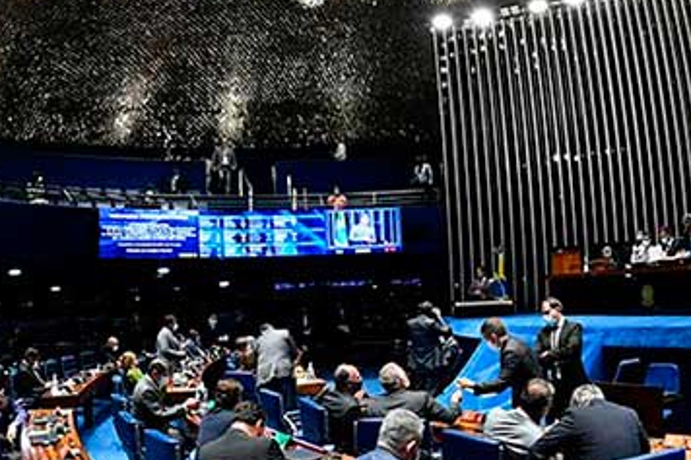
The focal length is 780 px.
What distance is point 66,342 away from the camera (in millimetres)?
19992

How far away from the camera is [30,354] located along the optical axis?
11.4m

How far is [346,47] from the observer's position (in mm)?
22830

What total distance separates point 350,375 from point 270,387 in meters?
3.64

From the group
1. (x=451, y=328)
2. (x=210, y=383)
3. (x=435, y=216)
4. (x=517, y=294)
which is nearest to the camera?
(x=210, y=383)

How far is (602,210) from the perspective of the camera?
1638 cm

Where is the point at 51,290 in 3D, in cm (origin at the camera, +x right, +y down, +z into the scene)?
(-808, 167, 2113)

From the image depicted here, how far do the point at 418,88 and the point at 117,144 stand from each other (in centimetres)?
903

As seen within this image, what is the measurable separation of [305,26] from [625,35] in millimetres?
9161

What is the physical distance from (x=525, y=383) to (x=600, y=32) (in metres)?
11.6

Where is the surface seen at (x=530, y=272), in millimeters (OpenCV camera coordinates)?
(4031, 961, 17287)

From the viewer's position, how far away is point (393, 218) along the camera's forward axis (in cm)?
2029

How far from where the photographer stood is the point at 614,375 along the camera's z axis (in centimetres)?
971

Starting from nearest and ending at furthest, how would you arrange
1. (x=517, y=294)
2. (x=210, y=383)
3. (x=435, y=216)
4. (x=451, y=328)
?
(x=210, y=383), (x=451, y=328), (x=517, y=294), (x=435, y=216)

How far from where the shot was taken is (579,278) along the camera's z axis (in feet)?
41.4

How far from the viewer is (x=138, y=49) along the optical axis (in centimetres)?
2125

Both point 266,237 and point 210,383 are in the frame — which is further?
point 266,237

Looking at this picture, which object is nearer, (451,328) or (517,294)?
(451,328)

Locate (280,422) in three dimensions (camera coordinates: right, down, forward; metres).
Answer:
(-0.67, 1.96, 7.86)

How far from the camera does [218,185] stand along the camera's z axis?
874 inches

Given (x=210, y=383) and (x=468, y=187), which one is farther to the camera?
(x=468, y=187)

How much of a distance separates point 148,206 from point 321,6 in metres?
7.38

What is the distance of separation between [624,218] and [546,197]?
1686 millimetres
